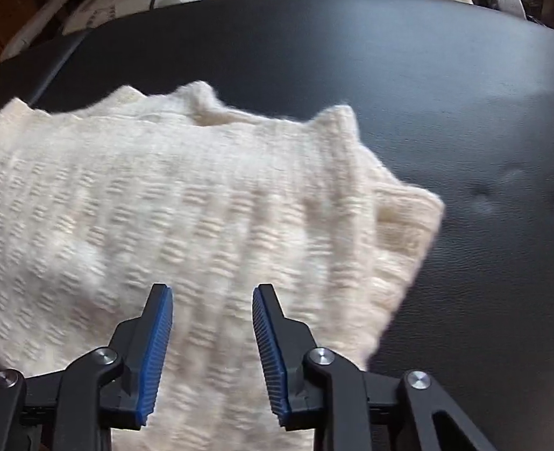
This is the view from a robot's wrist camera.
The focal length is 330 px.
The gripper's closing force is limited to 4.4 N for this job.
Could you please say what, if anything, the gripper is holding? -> Nothing that I can see.
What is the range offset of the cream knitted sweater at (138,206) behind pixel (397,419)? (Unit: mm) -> 121
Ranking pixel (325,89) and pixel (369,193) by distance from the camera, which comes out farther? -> pixel (325,89)
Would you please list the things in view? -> I can see a cream knitted item, a dark surface beneath it, and two black gripper fingers with blue inner edges.
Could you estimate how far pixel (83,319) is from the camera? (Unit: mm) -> 168
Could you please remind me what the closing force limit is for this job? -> The closing force limit for this job is 4.4 N.
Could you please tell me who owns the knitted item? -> I'm sorry, but the photo can't show who owns it.
